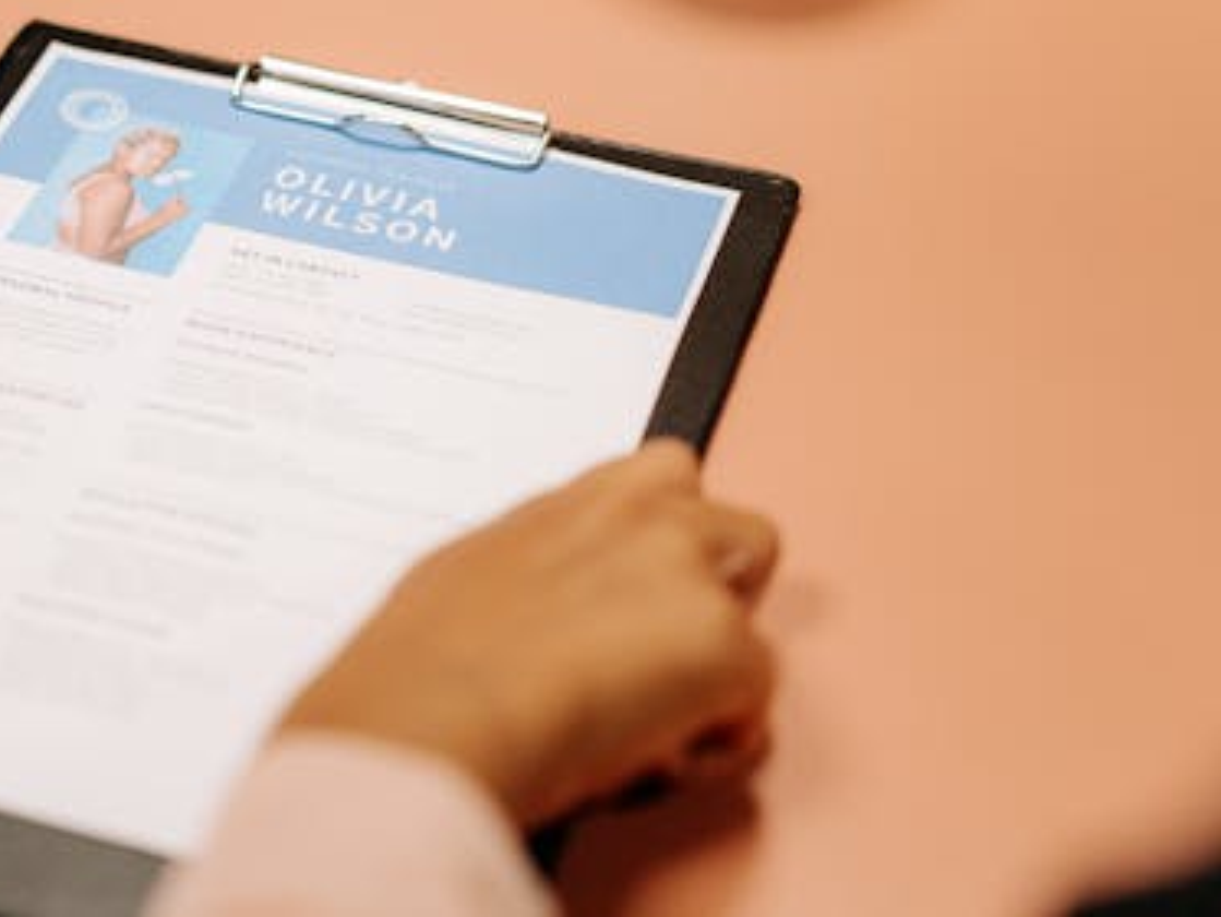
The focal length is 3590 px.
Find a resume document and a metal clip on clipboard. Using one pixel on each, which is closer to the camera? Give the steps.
Resume document: pixel (148, 447), depth: about 89.4 cm
Metal clip on clipboard: pixel (394, 112), depth: about 101.0 cm
Depths: 89.4 < 101.0
Closer to the camera: resume document
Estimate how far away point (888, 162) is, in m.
1.00
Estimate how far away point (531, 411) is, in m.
0.91
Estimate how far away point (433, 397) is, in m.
0.91
